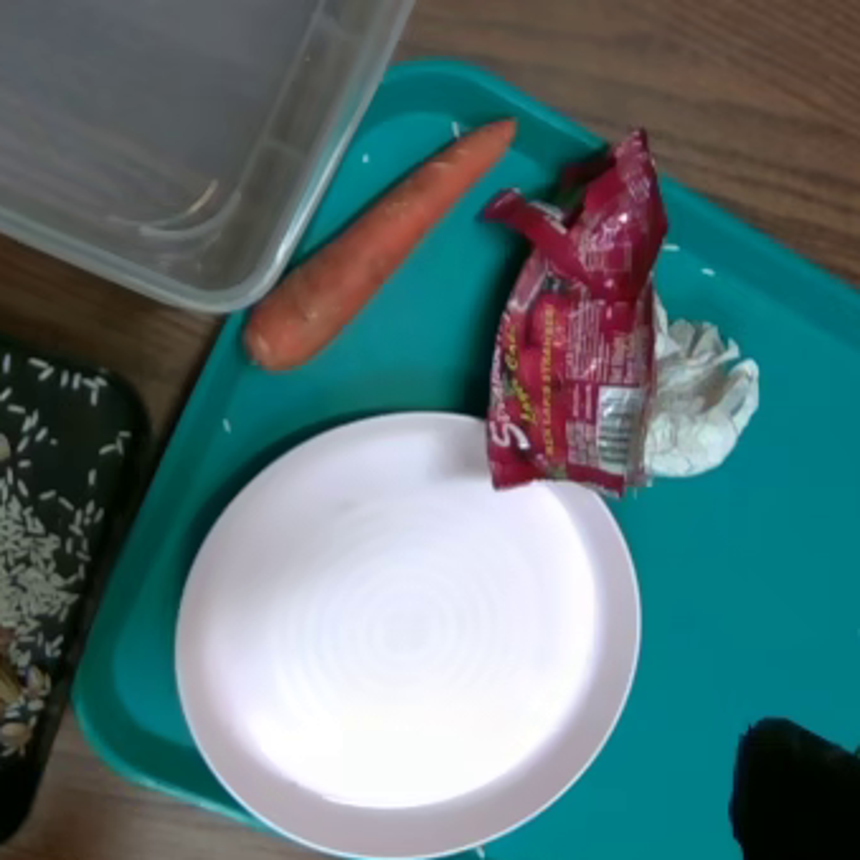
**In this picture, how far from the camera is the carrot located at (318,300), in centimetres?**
29.2 cm

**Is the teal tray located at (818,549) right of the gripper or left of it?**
right

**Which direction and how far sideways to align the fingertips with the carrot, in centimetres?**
0.9 cm to the left

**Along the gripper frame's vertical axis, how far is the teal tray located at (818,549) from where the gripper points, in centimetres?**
12.7 cm down

